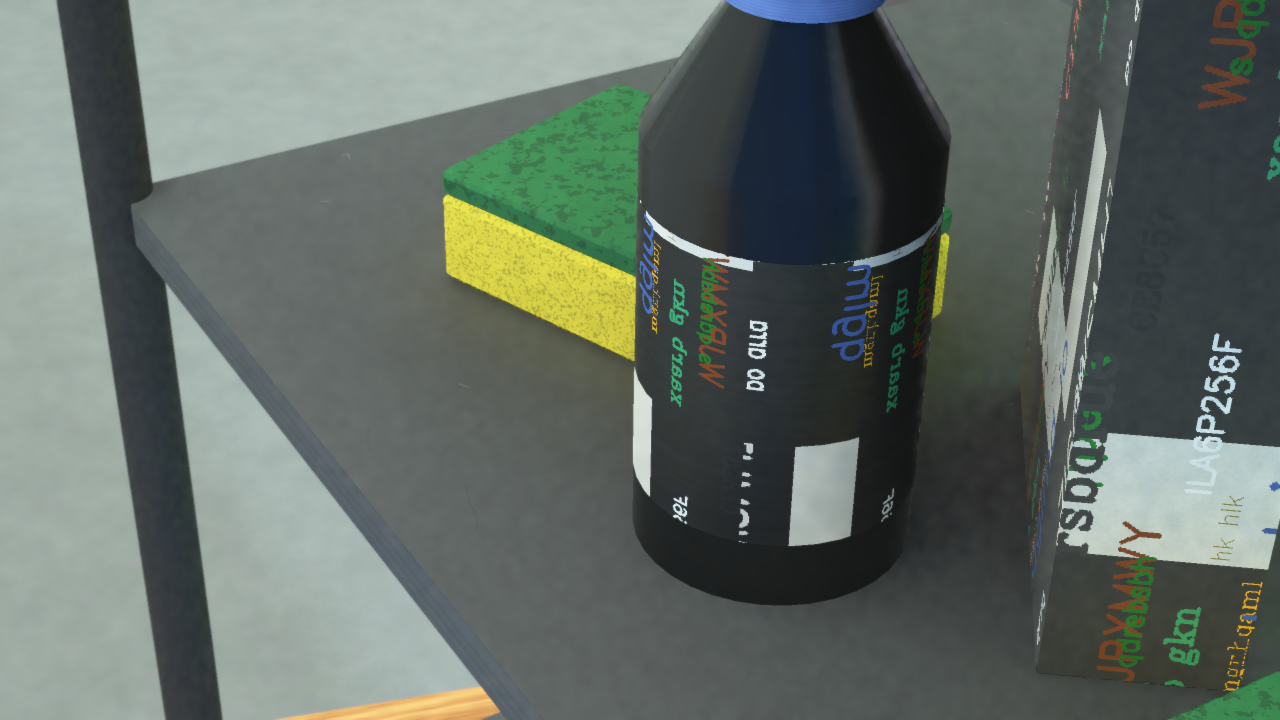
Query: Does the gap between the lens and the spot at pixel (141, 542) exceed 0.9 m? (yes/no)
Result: No
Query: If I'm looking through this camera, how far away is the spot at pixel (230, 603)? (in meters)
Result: 1.87 m
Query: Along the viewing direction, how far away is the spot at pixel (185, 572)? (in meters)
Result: 0.60 m
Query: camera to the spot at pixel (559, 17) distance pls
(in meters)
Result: 3.02 m
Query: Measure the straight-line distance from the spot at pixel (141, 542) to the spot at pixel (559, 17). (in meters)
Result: 2.49 m
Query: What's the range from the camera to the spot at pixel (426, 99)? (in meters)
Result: 2.78 m
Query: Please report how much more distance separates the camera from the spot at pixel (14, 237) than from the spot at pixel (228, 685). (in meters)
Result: 0.66 m
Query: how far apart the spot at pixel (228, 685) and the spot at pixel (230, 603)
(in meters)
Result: 0.11 m
